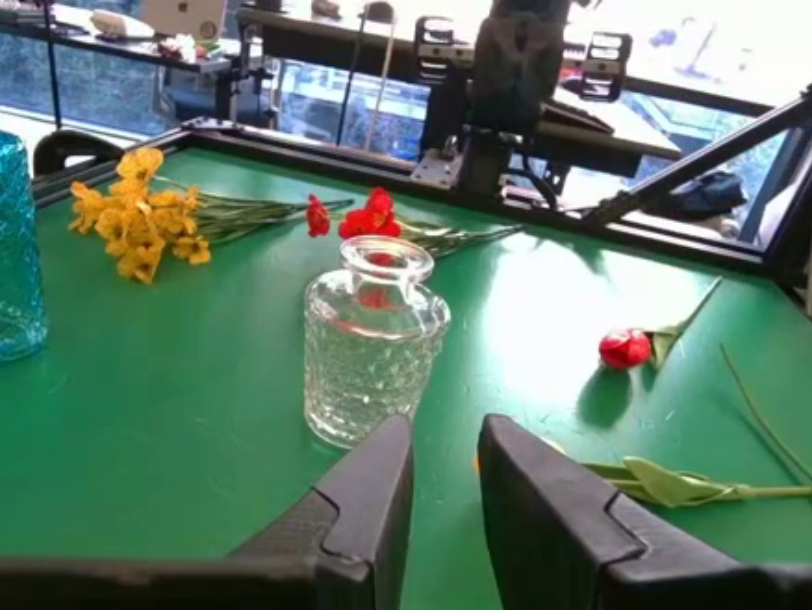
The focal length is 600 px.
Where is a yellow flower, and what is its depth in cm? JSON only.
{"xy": [190, 249], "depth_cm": 49.2}
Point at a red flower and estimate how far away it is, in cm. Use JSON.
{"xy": [627, 349], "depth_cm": 43.7}
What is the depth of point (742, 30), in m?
3.259
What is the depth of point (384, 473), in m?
0.079
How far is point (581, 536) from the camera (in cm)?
6.4
